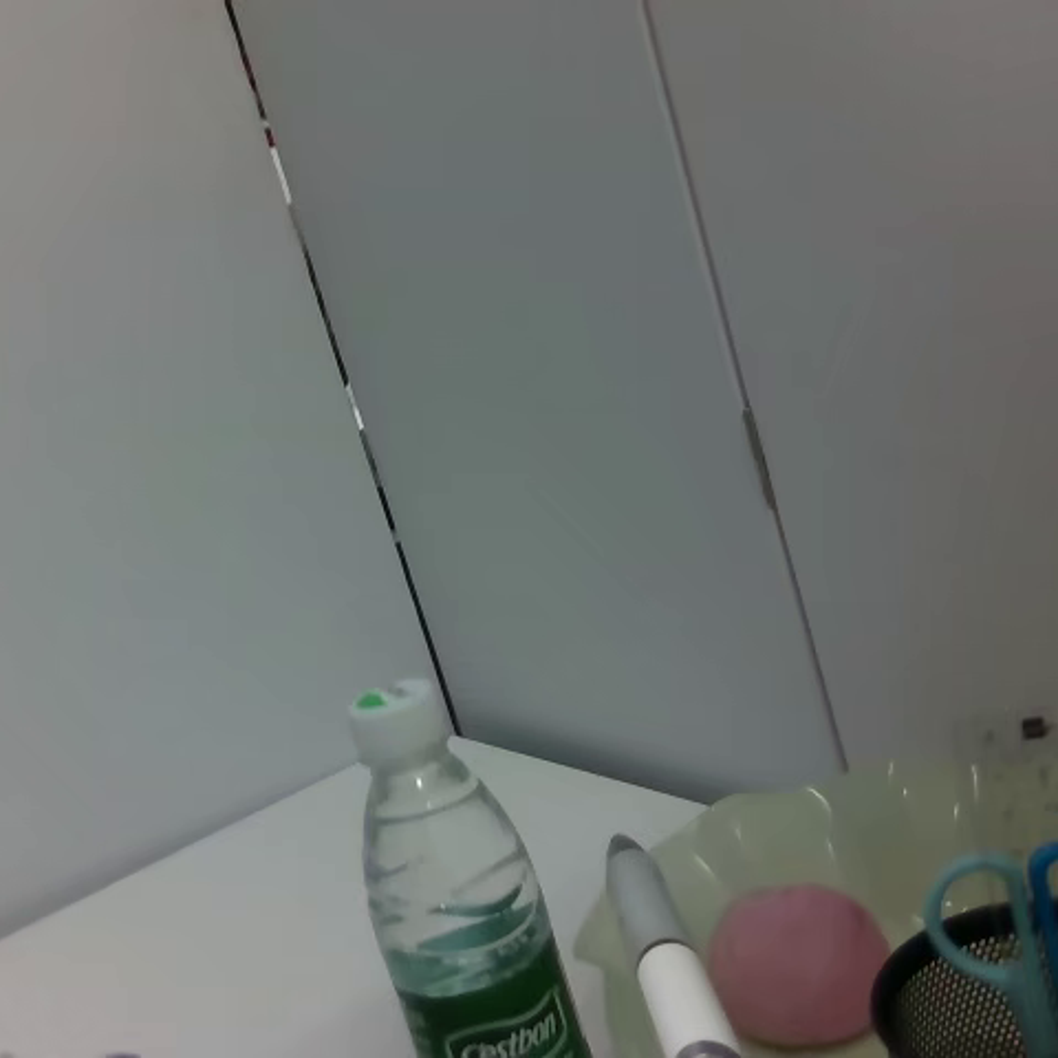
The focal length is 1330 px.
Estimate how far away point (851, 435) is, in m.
0.540
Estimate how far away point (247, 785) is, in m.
0.908
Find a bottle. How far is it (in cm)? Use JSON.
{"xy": [446, 926], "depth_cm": 44.0}
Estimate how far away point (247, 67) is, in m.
0.883
